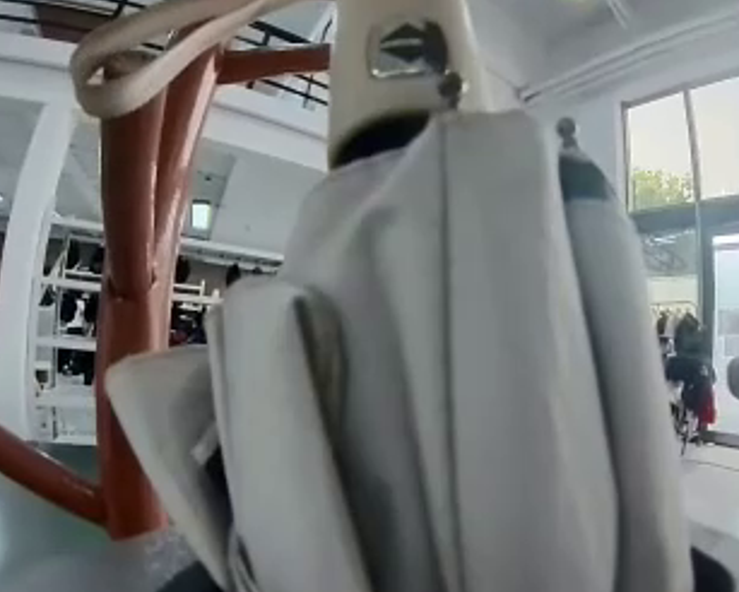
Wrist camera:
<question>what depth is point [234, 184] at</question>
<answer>12.0 feet.</answer>
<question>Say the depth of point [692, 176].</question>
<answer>9.7 feet.</answer>
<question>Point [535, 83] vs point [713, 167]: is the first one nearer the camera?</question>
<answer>No.</answer>
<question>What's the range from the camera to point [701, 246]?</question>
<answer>9.2 feet.</answer>
